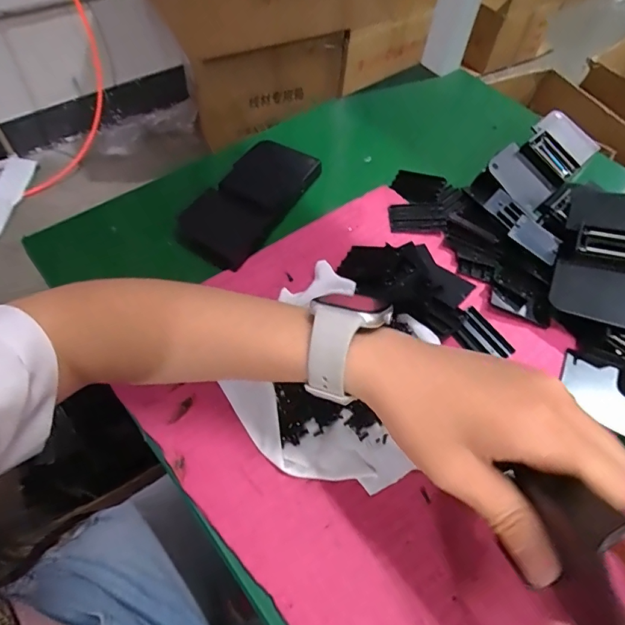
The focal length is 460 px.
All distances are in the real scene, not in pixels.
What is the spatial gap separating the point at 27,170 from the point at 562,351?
160.7cm

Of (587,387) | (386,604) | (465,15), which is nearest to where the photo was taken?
(386,604)

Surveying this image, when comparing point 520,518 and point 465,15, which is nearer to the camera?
point 520,518

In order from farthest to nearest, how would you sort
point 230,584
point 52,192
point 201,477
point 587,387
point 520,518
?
point 52,192 > point 230,584 > point 587,387 > point 201,477 > point 520,518

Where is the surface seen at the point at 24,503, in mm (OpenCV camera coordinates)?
(-550, 363, 871)

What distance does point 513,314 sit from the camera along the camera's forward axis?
15.98 inches

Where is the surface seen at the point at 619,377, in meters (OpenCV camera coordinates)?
(0.249, 0.052, 0.370)

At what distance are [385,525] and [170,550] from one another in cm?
31.1

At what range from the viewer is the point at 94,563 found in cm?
46.1

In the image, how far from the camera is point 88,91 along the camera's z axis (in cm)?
136.1

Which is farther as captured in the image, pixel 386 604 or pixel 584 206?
pixel 584 206

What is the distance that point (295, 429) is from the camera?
0.332 m

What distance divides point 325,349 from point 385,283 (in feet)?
0.580

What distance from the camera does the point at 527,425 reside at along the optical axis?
0.186 metres

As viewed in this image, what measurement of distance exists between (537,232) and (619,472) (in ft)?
0.982

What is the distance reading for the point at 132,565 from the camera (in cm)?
47.1

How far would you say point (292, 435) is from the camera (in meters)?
0.330

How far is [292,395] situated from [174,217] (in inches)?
7.92

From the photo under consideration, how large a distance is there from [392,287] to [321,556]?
0.693ft

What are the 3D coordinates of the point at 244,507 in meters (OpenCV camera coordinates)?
(-0.046, 0.131, 0.307)

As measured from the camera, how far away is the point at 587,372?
0.378 meters

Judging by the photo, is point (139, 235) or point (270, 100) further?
point (270, 100)

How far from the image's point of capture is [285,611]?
28.0 centimetres
